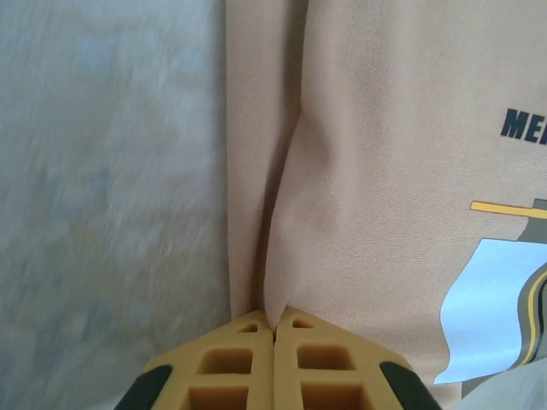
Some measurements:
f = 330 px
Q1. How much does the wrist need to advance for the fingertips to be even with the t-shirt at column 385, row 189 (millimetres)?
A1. Approximately 21 millimetres

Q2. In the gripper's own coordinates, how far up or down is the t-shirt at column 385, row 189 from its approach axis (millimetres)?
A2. Up by 33 millimetres

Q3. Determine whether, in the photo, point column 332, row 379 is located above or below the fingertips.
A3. Below

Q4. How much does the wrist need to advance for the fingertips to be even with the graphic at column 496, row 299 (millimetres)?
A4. Approximately 28 millimetres

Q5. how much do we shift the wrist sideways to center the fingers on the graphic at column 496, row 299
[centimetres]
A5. Right by 8.5 centimetres

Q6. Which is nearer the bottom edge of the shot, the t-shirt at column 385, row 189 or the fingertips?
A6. The fingertips

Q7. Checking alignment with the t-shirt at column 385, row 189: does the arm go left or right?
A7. Right

